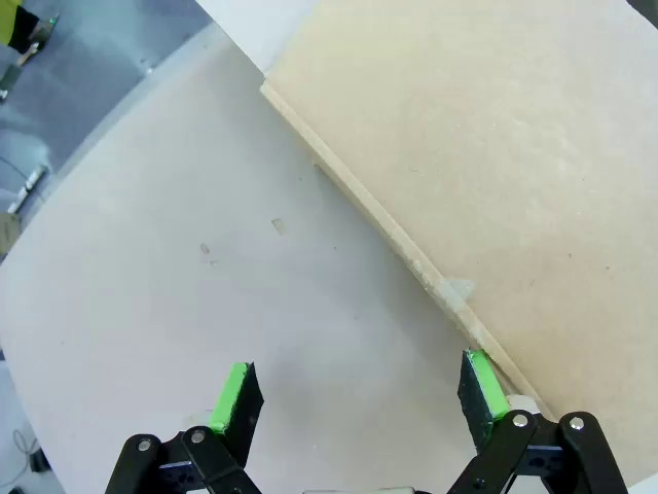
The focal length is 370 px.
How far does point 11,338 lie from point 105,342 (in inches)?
6.93

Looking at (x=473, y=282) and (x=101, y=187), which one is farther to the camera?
(x=101, y=187)

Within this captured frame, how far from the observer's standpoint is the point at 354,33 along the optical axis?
136 millimetres

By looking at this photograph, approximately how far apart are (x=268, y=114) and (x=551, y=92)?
214mm

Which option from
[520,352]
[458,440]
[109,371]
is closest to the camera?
[520,352]

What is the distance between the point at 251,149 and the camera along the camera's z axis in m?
0.271

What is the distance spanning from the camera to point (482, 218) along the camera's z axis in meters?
0.125

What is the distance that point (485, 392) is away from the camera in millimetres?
107

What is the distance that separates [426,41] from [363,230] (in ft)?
0.463

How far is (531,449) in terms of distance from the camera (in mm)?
84

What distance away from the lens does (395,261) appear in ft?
0.791

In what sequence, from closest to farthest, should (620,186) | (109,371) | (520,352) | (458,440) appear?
(620,186), (520,352), (458,440), (109,371)

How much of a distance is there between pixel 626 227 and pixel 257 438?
0.254 metres

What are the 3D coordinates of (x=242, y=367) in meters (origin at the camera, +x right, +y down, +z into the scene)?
(-0.033, 0.044, 0.134)

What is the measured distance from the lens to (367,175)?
5.56 inches

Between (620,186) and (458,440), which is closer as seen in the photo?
(620,186)

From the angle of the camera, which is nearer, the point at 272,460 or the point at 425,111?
the point at 425,111

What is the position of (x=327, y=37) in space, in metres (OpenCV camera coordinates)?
(-0.001, -0.093, 0.143)

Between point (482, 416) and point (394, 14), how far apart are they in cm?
15.1

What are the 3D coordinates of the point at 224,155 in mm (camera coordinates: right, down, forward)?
(-81, -75, 275)

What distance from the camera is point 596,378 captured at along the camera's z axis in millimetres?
111

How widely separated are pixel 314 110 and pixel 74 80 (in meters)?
1.960

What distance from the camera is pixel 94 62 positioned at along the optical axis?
55.04 inches
